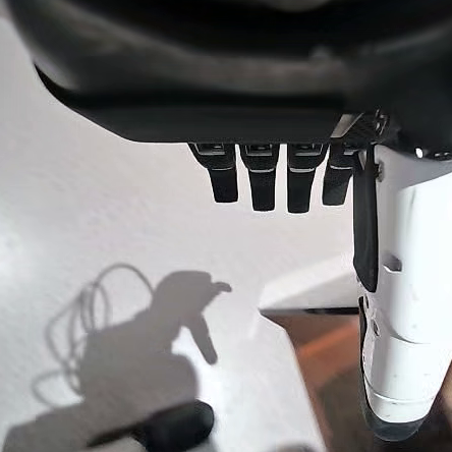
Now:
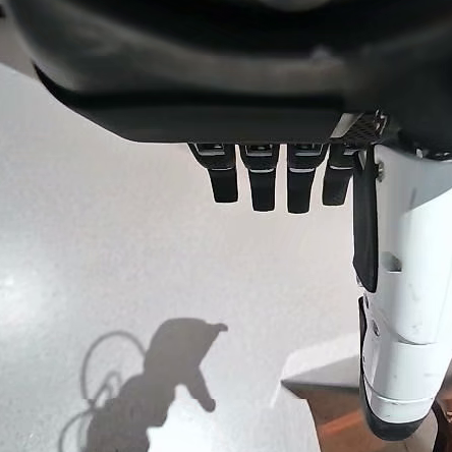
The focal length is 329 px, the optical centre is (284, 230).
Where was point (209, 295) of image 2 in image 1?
[177, 236]
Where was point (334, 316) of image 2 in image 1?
[308, 246]
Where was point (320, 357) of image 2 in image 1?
[296, 287]
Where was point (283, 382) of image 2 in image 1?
[260, 310]
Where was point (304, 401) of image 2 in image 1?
[282, 328]
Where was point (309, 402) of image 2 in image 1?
[287, 329]
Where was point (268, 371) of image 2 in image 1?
[245, 303]
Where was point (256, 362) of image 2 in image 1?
[232, 297]
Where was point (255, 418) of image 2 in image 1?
[234, 348]
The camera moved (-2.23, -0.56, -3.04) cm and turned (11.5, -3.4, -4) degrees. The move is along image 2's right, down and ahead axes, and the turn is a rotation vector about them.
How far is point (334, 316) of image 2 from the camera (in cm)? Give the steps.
In image 1: (308, 246)
Lens distortion: small
Without the rotation = (308, 246) rotated by (-11.5, 3.4, 4) degrees = (325, 316)
Disparity in x = 325 − 334 = -9 px, too small to triangulate
Estimated depth ≈ 72.3 cm
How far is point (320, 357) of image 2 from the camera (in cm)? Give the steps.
In image 1: (296, 287)
Lens distortion: small
Without the rotation = (296, 287) rotated by (-11.5, 3.4, 4) degrees = (310, 360)
Disparity in x = 310 − 320 = -10 px
Pixels from centre = 310 − 284 = 26 px
Depth = (focal length × move right − pixels from centre × move ahead) / disparity = (329 × (-2.23) − 26 × (-3.04)) / (-10) = (-733.67 − (-79.04)) / (-10) = -654.63 / (-10) = 65.5 cm
